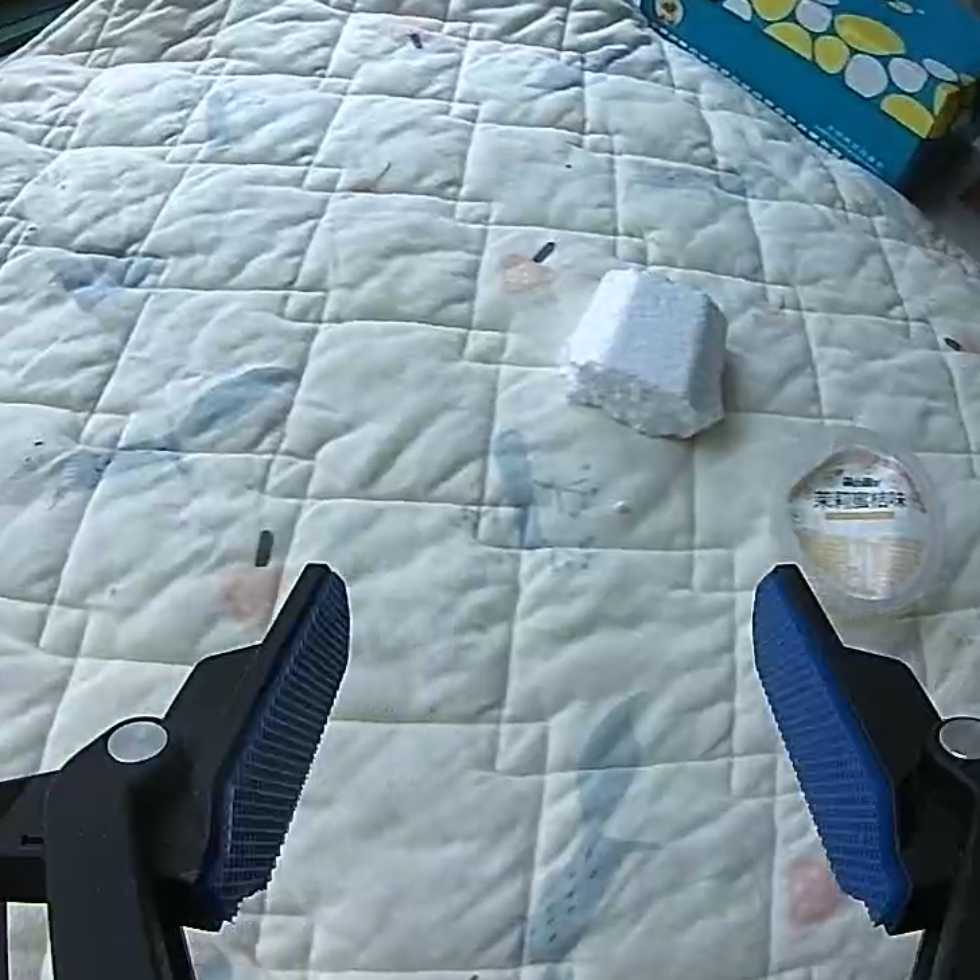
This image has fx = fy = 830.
<question>Does the white foam block seen at column 648, row 346 appear to the left or to the right of the blue shoebox in the frame?</question>
<answer>Left.</answer>
<question>Is the white foam block seen at column 648, row 346 over 3.2 centimeters wide?</question>
<answer>Yes.</answer>
<question>Measured from the blue shoebox, is the white foam block seen at column 648, row 346 up or down in the camera frame?</question>
<answer>Down.</answer>
